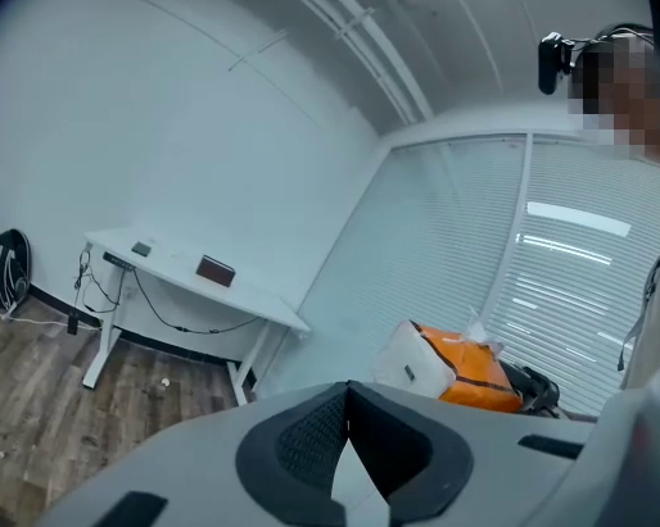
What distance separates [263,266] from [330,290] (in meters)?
0.652

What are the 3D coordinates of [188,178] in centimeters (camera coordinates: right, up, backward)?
(-100.3, 62.2, -118.9)

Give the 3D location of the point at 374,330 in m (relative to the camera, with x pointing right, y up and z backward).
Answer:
(0.243, -0.365, -1.007)

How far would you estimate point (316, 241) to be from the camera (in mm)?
1725

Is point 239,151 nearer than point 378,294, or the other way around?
point 378,294

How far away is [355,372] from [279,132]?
73.19 inches

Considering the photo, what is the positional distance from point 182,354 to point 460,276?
2047mm

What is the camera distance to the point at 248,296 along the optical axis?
121.0 centimetres

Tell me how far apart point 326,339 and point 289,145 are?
1.583 meters

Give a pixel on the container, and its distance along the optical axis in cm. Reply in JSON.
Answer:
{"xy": [216, 269], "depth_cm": 109.5}

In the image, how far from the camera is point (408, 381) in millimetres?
146

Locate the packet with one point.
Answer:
[471,366]

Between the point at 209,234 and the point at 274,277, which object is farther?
the point at 274,277

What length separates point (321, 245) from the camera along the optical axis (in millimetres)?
1684

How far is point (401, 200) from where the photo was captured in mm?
1330

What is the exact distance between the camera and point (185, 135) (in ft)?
3.602

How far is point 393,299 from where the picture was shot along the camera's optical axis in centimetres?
101.8

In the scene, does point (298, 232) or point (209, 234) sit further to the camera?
point (298, 232)

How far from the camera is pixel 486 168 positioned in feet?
3.075
